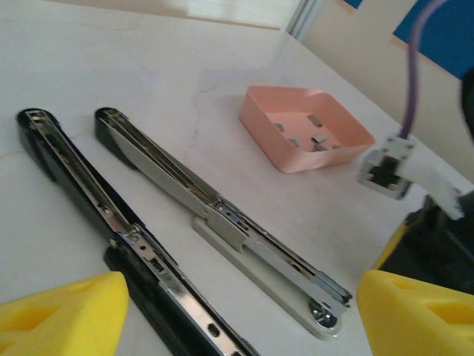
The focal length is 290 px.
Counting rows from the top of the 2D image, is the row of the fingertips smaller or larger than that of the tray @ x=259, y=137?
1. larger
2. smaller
1
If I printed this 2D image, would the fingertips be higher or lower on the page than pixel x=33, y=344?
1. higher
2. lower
1
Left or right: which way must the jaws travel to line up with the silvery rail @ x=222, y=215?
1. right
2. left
2
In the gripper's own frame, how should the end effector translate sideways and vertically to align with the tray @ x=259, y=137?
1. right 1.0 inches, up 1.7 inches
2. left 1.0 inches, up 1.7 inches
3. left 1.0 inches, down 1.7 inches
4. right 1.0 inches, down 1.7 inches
4
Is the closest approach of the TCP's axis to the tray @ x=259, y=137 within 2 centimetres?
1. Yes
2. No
2
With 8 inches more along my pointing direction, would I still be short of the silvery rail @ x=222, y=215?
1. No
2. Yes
1
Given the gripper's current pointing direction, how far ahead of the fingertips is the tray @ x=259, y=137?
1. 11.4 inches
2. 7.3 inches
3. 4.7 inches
1
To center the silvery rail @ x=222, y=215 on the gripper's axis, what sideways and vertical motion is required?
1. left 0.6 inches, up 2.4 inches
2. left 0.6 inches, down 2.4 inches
2
